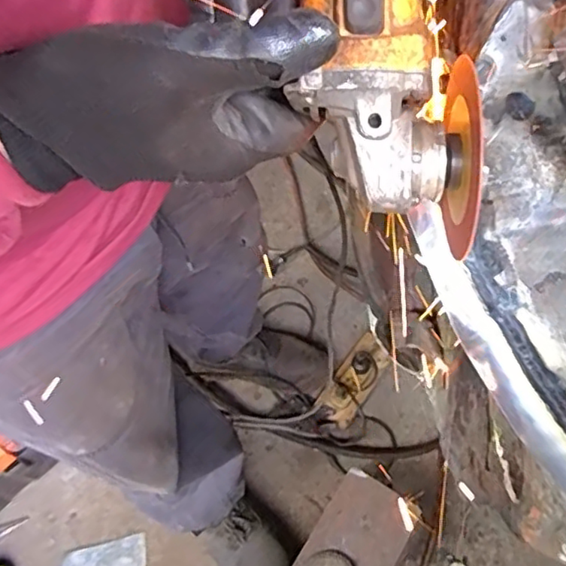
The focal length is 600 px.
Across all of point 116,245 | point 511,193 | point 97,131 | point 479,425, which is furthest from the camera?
point 116,245

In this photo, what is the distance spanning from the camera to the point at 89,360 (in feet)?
1.976

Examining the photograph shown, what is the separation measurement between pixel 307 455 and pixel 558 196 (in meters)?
0.970

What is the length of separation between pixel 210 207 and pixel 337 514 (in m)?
0.497

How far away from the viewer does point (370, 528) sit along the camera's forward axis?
2.906 feet

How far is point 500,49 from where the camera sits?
28.2 cm

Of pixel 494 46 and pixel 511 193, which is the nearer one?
pixel 494 46

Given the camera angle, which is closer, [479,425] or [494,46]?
[494,46]

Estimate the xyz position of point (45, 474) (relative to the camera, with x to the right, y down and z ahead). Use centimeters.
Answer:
(-45.9, 37.6, 129.9)

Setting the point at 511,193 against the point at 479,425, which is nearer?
the point at 511,193

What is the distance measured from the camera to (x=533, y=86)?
0.296 metres

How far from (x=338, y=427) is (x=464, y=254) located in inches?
37.82

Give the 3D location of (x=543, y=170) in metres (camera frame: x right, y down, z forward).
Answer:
(0.152, -0.066, 0.325)

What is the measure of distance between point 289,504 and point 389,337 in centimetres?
65.2

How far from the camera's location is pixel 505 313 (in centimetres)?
30.7

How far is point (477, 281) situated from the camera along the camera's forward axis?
321 mm

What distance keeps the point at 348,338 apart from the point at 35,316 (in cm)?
86.8

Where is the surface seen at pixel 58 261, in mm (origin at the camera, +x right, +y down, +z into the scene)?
(-176, -20, 513)

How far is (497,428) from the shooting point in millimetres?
368

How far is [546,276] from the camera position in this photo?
0.311 m

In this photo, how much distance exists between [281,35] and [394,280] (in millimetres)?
383

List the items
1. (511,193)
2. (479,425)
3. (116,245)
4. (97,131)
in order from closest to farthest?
(97,131) → (511,193) → (479,425) → (116,245)

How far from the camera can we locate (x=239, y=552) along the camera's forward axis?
1.081 m
